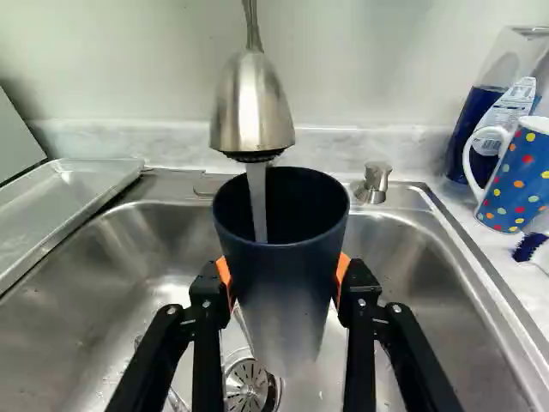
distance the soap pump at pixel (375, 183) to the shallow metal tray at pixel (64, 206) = 53.5 centimetres
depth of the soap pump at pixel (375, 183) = 33.1 centimetres
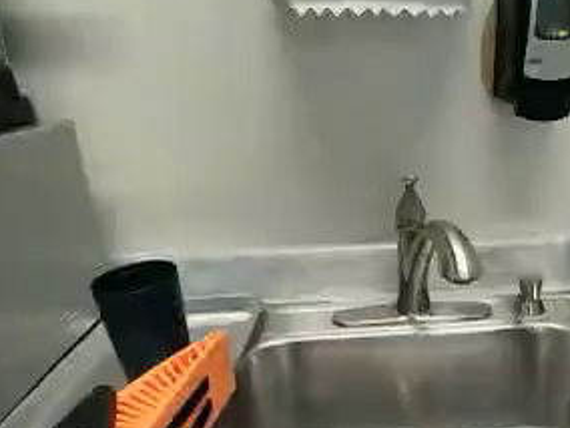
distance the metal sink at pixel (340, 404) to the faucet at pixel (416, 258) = 26.7 centimetres
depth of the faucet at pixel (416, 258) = 66.6 centimetres
